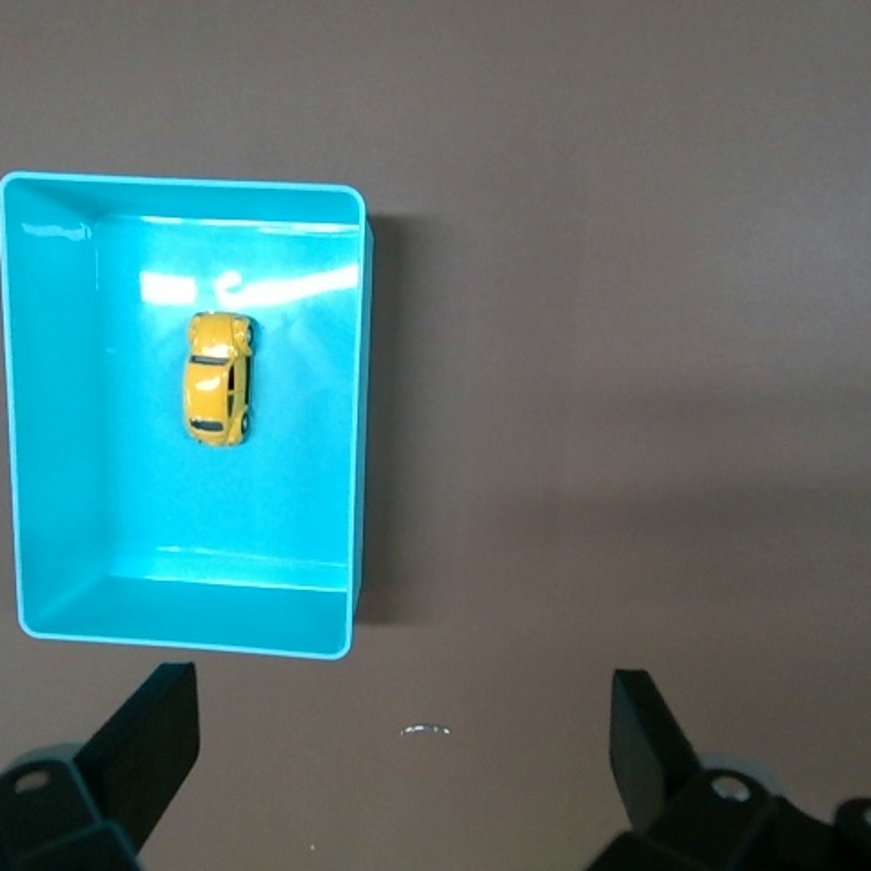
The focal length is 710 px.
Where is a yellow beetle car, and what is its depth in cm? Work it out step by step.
Location: (216, 380)
Edges: (213, 445), (220, 312)
Span in the image = sqrt((220 - 213)**2 + (445 - 312)**2) = 133 px
Real span ~ 10.2 cm
Distance from the camera = focal length * real span / span in the image = 710 * 10.2 / 133 = 54.5 cm
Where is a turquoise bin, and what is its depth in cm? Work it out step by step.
Location: (48, 545)
Edges: (7, 410), (366, 422)
Span in the image = sqrt((366 - 7)**2 + (422 - 410)**2) = 359 px
Real span ~ 24.4 cm
Distance from the camera = focal length * real span / span in the image = 710 * 24.4 / 359 = 48.3 cm
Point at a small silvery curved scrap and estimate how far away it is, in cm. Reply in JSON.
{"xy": [425, 730], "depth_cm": 61.2}
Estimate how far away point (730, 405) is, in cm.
55.8
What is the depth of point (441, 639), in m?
0.60
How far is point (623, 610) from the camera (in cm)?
58.8
